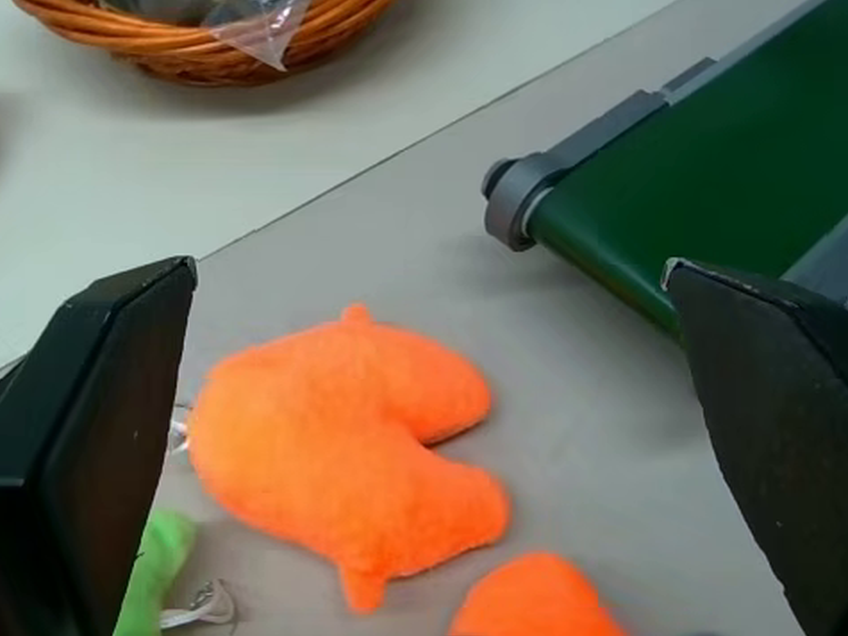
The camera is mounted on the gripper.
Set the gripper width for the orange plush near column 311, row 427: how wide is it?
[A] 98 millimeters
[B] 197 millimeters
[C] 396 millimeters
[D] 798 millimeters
A
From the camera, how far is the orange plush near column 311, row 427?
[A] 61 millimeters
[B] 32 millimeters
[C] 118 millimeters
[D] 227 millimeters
D
